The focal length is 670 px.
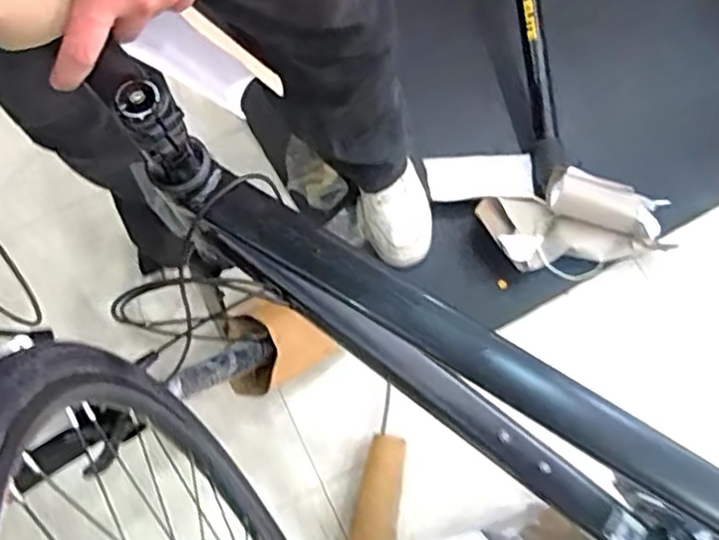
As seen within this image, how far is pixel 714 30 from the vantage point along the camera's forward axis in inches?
52.67

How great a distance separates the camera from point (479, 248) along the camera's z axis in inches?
43.05

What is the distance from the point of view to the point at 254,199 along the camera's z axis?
1.733 ft

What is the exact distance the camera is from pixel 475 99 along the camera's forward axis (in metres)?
1.224

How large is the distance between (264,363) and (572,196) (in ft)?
1.726

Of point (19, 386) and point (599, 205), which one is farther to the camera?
point (599, 205)

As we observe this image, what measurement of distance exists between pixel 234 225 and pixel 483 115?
2.564ft

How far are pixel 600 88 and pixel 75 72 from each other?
1.186m

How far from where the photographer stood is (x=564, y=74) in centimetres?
140.0

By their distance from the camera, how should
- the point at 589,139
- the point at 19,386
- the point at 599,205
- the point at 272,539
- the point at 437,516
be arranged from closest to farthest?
the point at 19,386 → the point at 272,539 → the point at 437,516 → the point at 599,205 → the point at 589,139

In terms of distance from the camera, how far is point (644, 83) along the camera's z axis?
1348mm

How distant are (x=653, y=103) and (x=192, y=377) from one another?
1.056 meters

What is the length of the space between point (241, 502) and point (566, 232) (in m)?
0.632

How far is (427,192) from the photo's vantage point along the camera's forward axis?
1.110 meters

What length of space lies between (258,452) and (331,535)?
166 millimetres

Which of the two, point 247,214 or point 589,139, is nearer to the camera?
point 247,214

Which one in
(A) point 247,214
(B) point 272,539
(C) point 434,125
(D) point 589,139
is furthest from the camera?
(D) point 589,139

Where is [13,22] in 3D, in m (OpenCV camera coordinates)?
(-0.206, -0.147, 0.400)

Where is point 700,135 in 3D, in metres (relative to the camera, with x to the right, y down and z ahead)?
(0.650, -0.257, 1.284)

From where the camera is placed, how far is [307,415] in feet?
3.347

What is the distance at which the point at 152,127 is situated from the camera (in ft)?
1.409

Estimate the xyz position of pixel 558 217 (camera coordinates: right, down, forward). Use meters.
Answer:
(0.312, -0.082, 1.056)

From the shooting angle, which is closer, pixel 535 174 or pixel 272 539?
pixel 272 539
